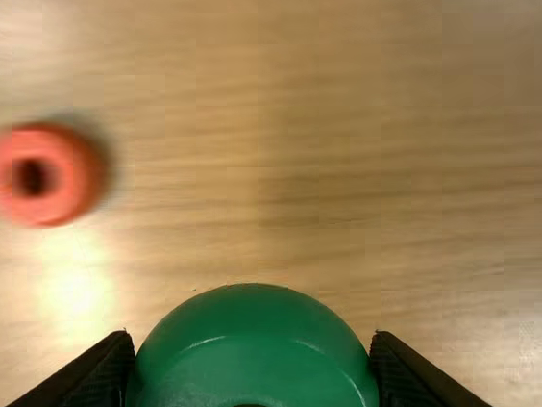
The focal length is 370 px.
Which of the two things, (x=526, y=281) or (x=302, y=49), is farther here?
(x=526, y=281)

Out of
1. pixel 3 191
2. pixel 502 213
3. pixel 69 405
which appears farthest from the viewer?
pixel 502 213

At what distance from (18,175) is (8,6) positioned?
0.07m

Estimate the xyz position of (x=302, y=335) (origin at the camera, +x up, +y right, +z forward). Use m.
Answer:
(-0.028, 0.006, 0.077)

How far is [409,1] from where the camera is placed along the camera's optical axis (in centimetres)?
17.0

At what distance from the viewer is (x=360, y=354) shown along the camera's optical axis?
85 millimetres

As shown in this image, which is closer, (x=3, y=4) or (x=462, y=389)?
(x=462, y=389)

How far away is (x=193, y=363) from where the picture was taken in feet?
0.25

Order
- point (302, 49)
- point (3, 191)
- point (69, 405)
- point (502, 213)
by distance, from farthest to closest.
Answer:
1. point (502, 213)
2. point (302, 49)
3. point (3, 191)
4. point (69, 405)

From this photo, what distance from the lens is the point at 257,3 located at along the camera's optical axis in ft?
0.54

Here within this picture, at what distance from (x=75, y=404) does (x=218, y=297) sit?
3.4cm

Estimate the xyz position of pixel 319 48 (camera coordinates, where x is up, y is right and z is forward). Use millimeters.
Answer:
(69, 21, 169)

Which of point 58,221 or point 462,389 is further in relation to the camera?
point 58,221

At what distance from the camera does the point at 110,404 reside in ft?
0.25

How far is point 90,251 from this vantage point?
172 mm

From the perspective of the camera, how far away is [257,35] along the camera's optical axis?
0.542 ft

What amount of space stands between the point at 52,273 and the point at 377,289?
159 millimetres

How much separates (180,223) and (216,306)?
99 mm

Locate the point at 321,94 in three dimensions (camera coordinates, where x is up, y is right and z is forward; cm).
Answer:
(4.9, 2.3, 17.2)

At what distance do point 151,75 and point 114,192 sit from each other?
0.06 metres

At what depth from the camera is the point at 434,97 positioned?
6.99 inches

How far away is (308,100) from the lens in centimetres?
17.2

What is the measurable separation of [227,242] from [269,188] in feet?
0.11
